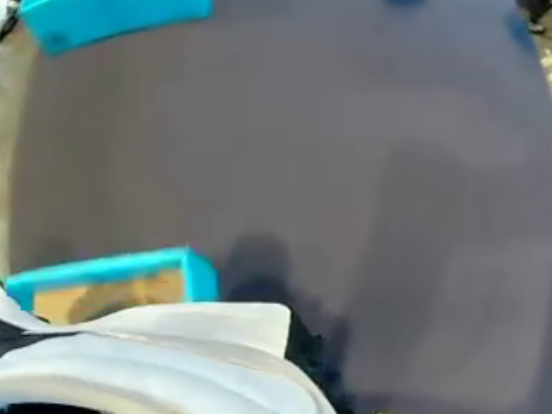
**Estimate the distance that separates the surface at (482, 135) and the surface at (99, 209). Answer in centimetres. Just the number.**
59.1

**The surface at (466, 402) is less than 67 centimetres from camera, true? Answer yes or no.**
yes

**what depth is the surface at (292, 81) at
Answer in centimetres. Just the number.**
52.6

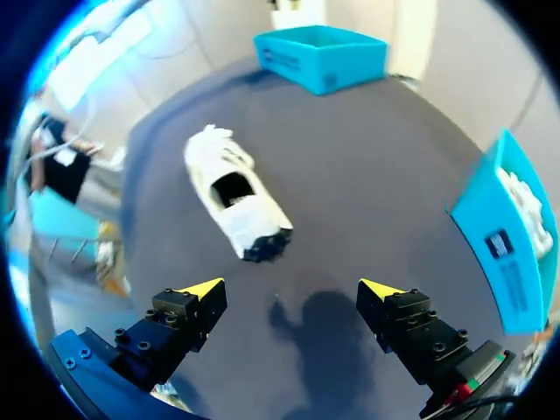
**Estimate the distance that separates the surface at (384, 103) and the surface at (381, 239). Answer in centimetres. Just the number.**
37.3

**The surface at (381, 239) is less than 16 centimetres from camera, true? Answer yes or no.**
no

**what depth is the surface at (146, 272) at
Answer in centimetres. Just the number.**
28.2

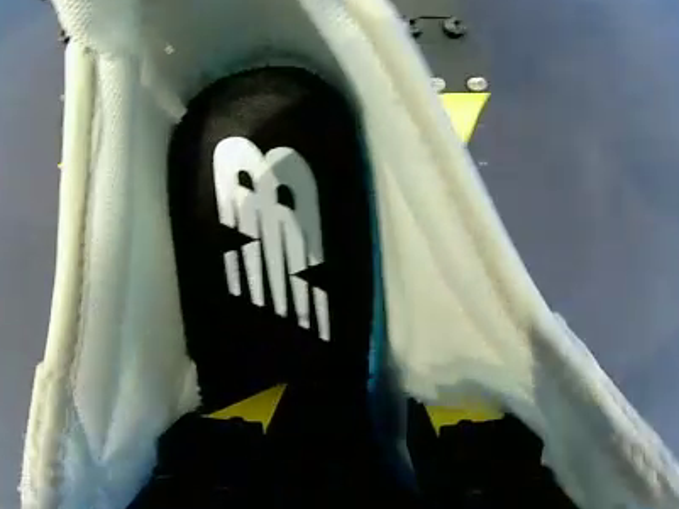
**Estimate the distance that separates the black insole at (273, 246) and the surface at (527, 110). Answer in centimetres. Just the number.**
12.2

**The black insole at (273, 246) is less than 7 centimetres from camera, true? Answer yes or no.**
no

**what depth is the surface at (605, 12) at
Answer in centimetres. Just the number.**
13.3

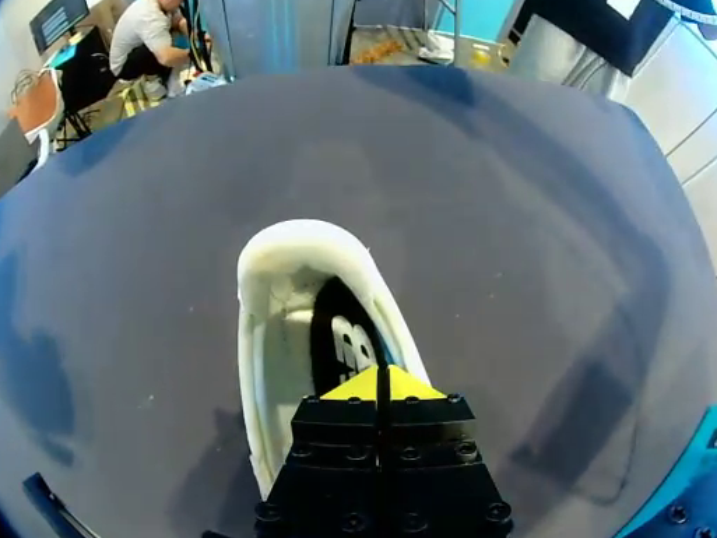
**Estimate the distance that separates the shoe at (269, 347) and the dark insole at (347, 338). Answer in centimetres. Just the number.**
3.3

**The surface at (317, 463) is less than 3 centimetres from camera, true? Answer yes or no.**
no

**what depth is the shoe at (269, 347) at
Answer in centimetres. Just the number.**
11.4

